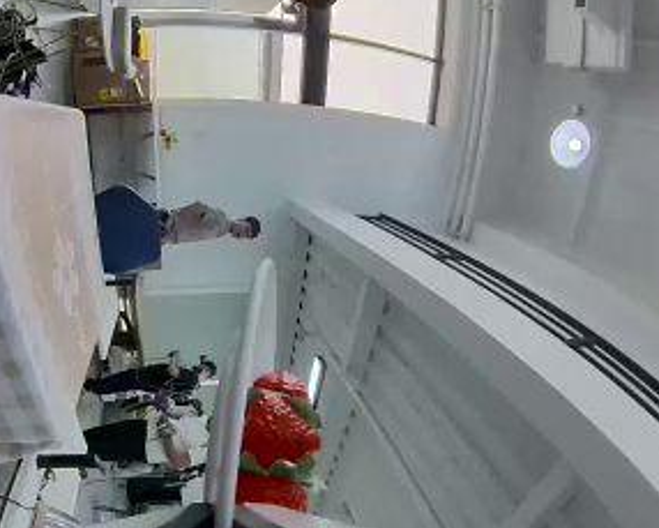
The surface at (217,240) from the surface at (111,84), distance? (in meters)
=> 2.17 m.
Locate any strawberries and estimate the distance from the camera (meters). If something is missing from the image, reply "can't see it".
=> (275,436), 0.10 m
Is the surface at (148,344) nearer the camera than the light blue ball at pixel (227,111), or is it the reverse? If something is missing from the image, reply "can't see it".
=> can't see it
